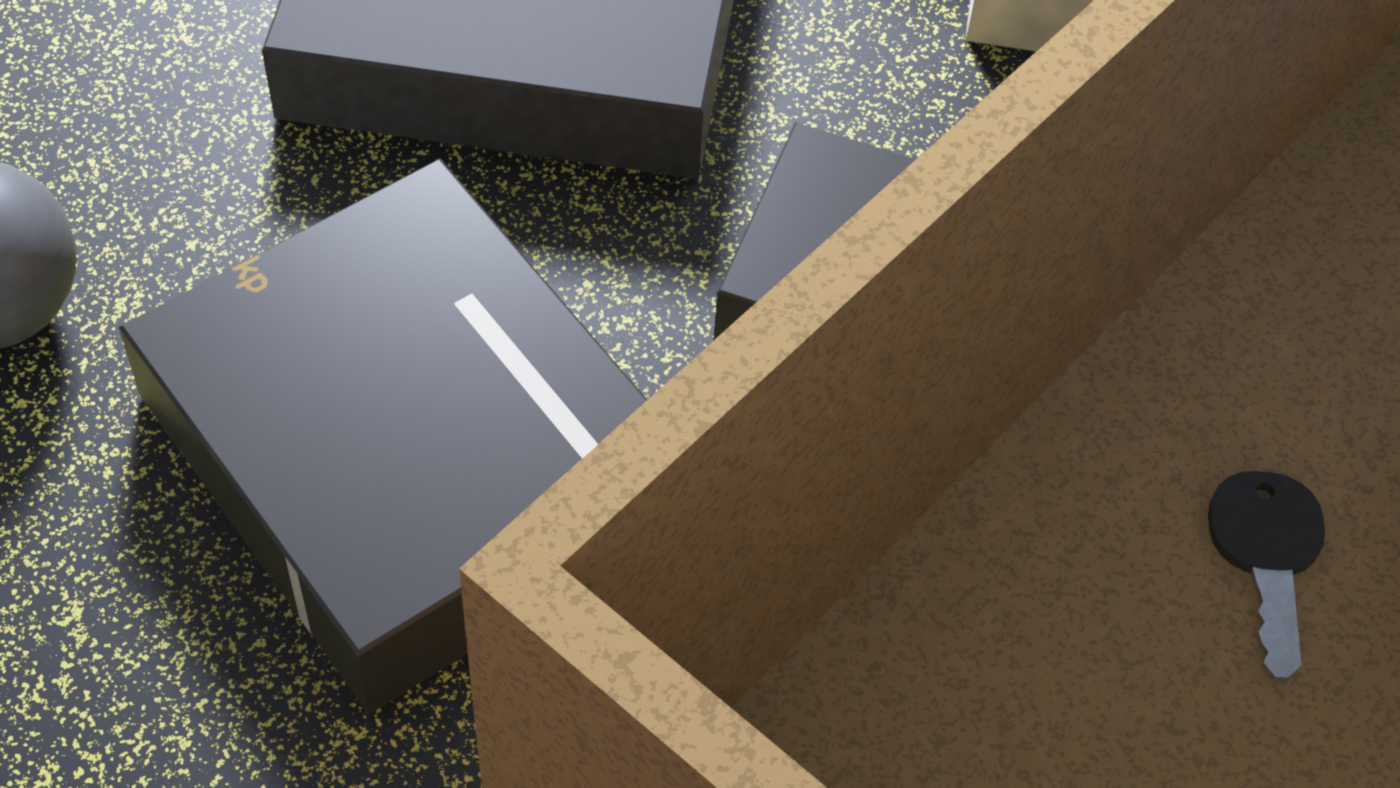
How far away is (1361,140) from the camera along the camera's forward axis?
1.675ft

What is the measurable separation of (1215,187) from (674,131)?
0.119 metres

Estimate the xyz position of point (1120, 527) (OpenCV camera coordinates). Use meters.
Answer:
(0.087, 0.027, 0.449)

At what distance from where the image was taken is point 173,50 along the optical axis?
0.514m

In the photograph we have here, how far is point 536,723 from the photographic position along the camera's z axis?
0.325 m

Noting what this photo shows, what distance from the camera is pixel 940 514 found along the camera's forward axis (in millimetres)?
449

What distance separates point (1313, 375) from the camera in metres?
0.473

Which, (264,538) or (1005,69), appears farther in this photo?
(1005,69)

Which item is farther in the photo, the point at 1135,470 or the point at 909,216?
the point at 1135,470

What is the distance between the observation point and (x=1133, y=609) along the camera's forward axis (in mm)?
439

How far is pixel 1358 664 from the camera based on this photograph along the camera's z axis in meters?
0.434

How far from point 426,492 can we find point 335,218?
0.070 metres

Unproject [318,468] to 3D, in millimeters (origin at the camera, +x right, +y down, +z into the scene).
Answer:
(-74, 14, 422)

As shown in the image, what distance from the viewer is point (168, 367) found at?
0.433m

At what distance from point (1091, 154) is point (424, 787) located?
0.562 ft

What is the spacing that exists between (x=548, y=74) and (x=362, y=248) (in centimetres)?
6.3
